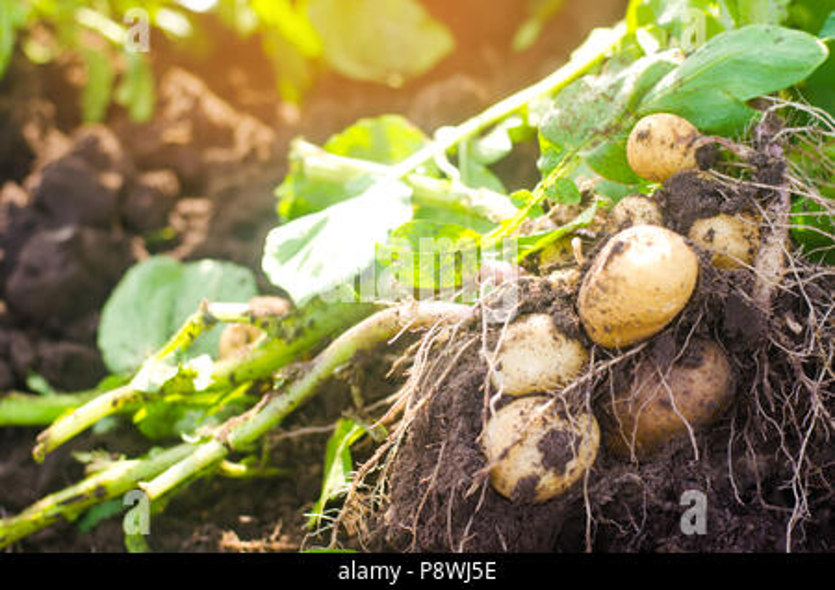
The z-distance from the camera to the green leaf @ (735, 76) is 54.8 cm.
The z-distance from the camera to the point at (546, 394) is 50.5 cm.
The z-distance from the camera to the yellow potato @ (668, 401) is 50.4 cm.
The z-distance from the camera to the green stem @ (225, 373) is 60.6 cm.
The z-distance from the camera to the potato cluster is 49.4 cm.
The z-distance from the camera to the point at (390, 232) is 57.1 cm.
